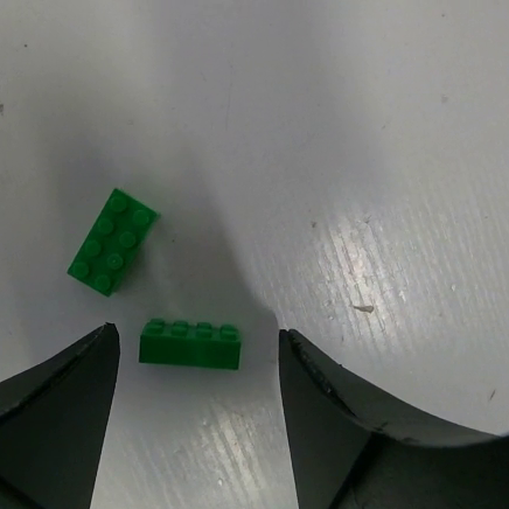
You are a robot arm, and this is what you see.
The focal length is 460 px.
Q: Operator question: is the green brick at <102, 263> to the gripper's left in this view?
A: Yes
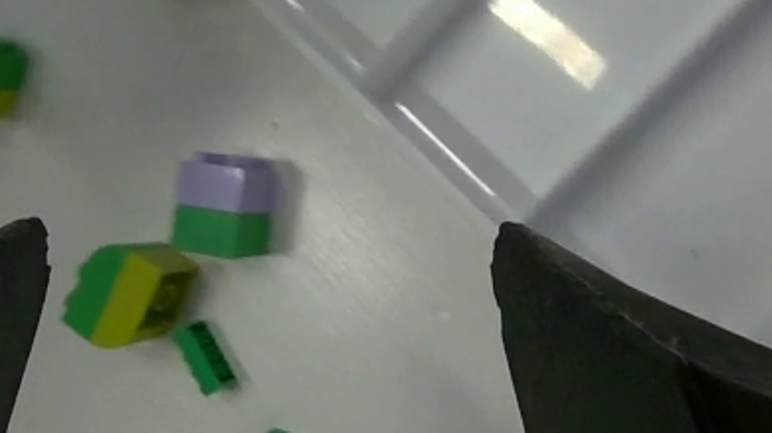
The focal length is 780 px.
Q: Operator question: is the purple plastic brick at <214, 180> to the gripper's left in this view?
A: Yes
